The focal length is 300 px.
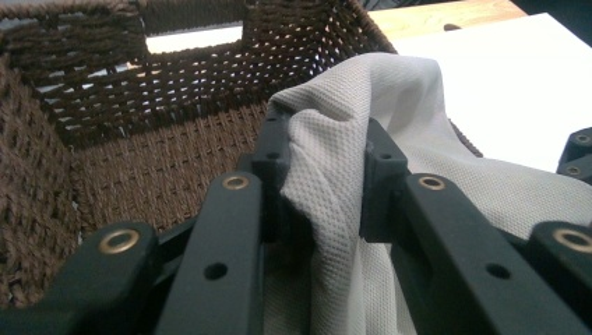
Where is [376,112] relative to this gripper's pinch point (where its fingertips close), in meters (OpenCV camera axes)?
(0.031, -0.020, 0.028)

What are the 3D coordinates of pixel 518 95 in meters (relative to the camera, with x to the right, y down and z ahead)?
(0.334, -0.108, 0.451)

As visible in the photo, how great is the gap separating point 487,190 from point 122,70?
26.2 cm

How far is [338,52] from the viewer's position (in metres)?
0.29

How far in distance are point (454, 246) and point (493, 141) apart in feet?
1.29

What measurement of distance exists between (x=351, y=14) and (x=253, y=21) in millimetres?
86

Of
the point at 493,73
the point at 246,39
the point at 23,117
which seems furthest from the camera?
the point at 493,73

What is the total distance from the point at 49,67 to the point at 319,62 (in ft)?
0.77

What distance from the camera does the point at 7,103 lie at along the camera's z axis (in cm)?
17.6

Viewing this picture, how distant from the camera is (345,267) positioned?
3.46 inches

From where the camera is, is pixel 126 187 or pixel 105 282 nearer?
pixel 105 282

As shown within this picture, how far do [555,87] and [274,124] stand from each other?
58.3 cm

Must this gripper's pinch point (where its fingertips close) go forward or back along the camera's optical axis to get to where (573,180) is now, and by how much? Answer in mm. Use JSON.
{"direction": "forward", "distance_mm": 24}

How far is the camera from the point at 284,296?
0.10 metres

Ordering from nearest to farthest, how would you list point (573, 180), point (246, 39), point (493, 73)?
point (573, 180)
point (246, 39)
point (493, 73)

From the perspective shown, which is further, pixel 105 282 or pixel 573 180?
pixel 573 180

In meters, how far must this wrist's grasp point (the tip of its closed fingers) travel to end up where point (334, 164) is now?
0.02

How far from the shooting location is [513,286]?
5.0 cm

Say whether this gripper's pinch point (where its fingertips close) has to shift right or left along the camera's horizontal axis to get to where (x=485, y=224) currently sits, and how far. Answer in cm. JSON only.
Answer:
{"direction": "right", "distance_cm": 3.5}

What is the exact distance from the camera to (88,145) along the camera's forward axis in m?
0.26

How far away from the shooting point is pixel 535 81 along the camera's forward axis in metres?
0.48

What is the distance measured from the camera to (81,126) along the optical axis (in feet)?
0.84

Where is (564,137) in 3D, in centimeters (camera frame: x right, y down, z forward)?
(37.5, -4.2, 41.9)

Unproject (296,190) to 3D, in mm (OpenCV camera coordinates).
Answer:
(0, 6, 85)

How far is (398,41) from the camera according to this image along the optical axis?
1.512 ft

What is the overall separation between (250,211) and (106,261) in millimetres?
29

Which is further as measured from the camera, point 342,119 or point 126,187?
point 126,187
